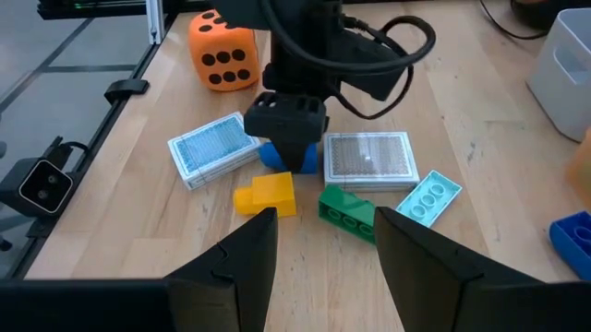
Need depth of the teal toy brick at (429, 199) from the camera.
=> 281 mm
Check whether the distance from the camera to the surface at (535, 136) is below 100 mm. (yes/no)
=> no
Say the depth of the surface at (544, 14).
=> 424 mm
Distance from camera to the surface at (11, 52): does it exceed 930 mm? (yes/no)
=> yes
